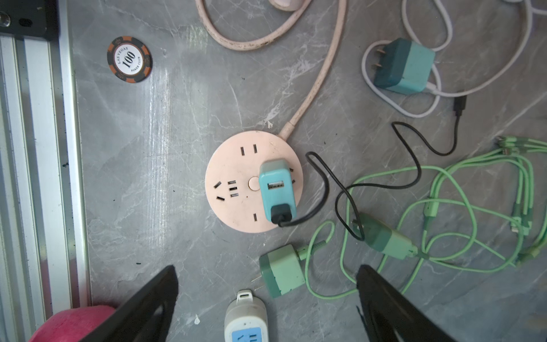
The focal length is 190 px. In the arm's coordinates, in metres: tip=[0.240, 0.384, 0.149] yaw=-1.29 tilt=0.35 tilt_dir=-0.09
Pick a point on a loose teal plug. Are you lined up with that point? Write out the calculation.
Loose teal plug: at (405, 68)
Going straight down, the gripper lands at: (255, 204)
Error right in the image ≈ 0.151 m
Error up in the image ≈ 0.129 m
Image right, in the arm's axes = (cos(yaw), sin(yaw)) = (cos(-1.29), sin(-1.29)) = (0.277, -0.961)
Image up, in the arm's axes = (-sin(yaw), cos(yaw)) = (0.961, 0.277)
Move = error right × image right + error up × image up = 0.151 × (0.277, -0.961) + 0.129 × (0.961, 0.277) = (0.166, -0.109) m
Goal = tip + move = (0.240, 0.384) + (0.166, -0.109) = (0.406, 0.275) m
Distance to move = √(0.166² + (-0.109)²) = 0.199 m
Lined up (within 0.02 m)? 0.199 ≥ 0.02, so no
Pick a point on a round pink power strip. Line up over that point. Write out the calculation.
Round pink power strip: at (236, 183)
Going straight down, the gripper lands at: (255, 204)
Error right in the image ≈ -0.019 m
Error up in the image ≈ 0.020 m
Image right, in the arm's axes = (cos(yaw), sin(yaw)) = (cos(-1.29), sin(-1.29)) = (0.277, -0.961)
Image up, in the arm's axes = (-sin(yaw), cos(yaw)) = (0.961, 0.277)
Move = error right × image right + error up × image up = -0.019 × (0.277, -0.961) + 0.020 × (0.961, 0.277) = (0.014, 0.024) m
Goal = tip + move = (0.240, 0.384) + (0.014, 0.024) = (0.254, 0.408) m
Distance to move = √(0.014² + 0.024²) = 0.028 m
Lined up before the move (within 0.02 m)? 0.028 ≥ 0.02, so no
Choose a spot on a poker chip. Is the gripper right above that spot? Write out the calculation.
Poker chip: at (129, 59)
Going straight down, the gripper lands at: (255, 204)
Error right in the image ≈ -0.123 m
Error up in the image ≈ 0.133 m
Image right, in the arm's axes = (cos(yaw), sin(yaw)) = (cos(-1.29), sin(-1.29)) = (0.277, -0.961)
Image up, in the arm's axes = (-sin(yaw), cos(yaw)) = (0.961, 0.277)
Move = error right × image right + error up × image up = -0.123 × (0.277, -0.961) + 0.133 × (0.961, 0.277) = (0.094, 0.155) m
Goal = tip + move = (0.240, 0.384) + (0.094, 0.155) = (0.334, 0.539) m
Distance to move = √(0.094² + 0.155²) = 0.181 m
Lined up (within 0.02 m)? 0.181 ≥ 0.02, so no
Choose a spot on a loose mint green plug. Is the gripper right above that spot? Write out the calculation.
Loose mint green plug: at (283, 273)
Going straight down, the gripper lands at: (255, 204)
Error right in the image ≈ 0.031 m
Error up in the image ≈ -0.080 m
Image right, in the arm's axes = (cos(yaw), sin(yaw)) = (cos(-1.29), sin(-1.29)) = (0.277, -0.961)
Image up, in the arm's axes = (-sin(yaw), cos(yaw)) = (0.961, 0.277)
Move = error right × image right + error up × image up = 0.031 × (0.277, -0.961) + (-0.080) × (0.961, 0.277) = (-0.068, -0.052) m
Goal = tip + move = (0.240, 0.384) + (-0.068, -0.052) = (0.172, 0.332) m
Distance to move = √((-0.068)² + (-0.052)²) = 0.086 m
Lined up (within 0.02 m)? 0.086 ≥ 0.02, so no
